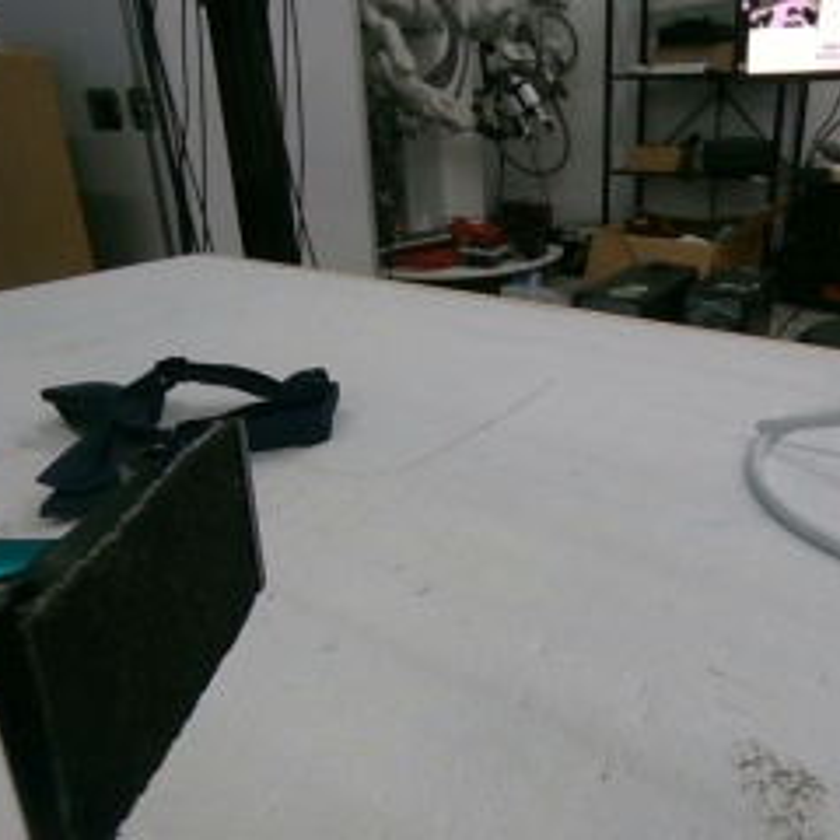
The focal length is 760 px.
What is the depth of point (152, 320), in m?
0.498
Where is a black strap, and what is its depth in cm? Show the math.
Position in the image: (110, 411)
Edge pixels: (64, 451), (332, 384)
Size in pixels = √((332 - 64)² + (451 - 384)²) = 276 px
Real size ≈ 10.3 cm
Distance from the camera = focal length × real size / size in pixels = 760 × 10.3 / 276 = 28.4 cm
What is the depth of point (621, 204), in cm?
348.5
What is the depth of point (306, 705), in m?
0.182
